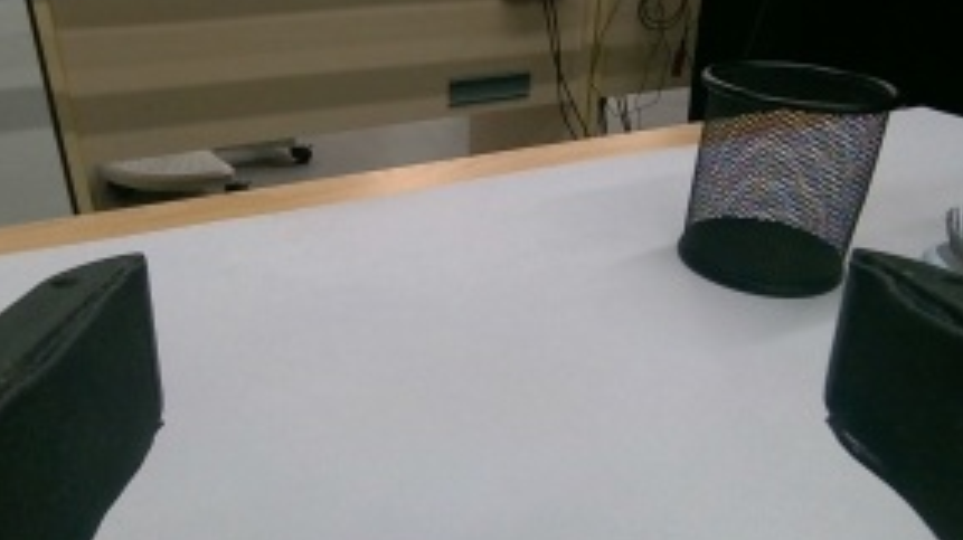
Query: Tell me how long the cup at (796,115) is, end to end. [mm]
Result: That's around 122mm.
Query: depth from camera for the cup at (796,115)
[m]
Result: 0.326m.
